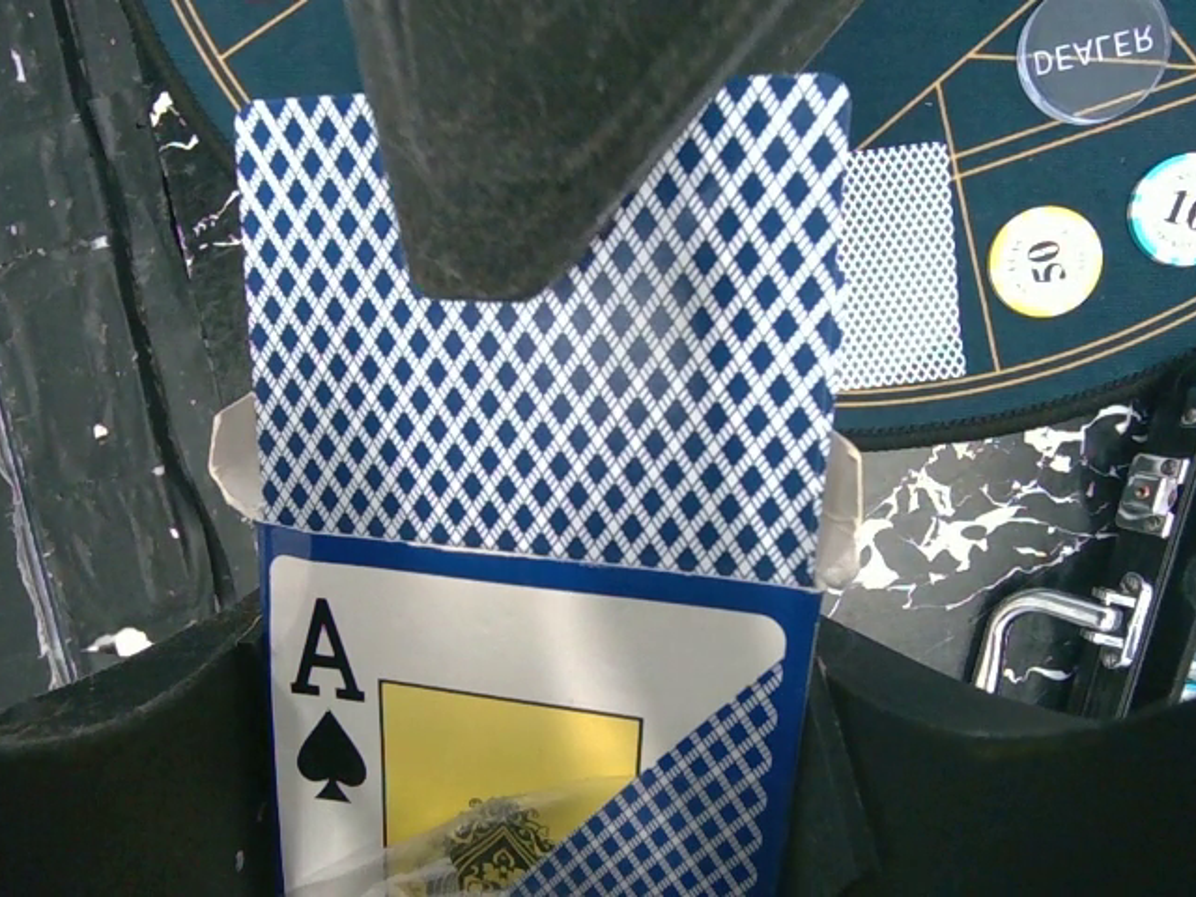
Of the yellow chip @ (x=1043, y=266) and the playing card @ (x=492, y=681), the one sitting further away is the yellow chip.
